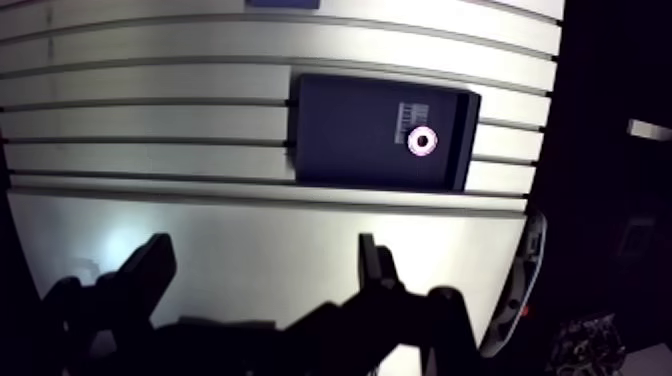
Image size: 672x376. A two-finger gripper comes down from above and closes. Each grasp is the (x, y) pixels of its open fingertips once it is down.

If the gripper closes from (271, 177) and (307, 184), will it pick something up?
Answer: No

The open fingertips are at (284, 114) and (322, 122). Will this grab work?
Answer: Yes

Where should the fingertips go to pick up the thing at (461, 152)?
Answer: [[378, 195], [381, 173]]

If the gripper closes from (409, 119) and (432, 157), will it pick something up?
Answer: Yes

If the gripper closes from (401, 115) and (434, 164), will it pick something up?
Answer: Yes

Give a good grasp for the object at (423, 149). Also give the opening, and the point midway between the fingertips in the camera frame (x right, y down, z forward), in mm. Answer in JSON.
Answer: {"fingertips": [[403, 157], [436, 122]], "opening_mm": 59, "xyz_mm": [107, -71, 453]}

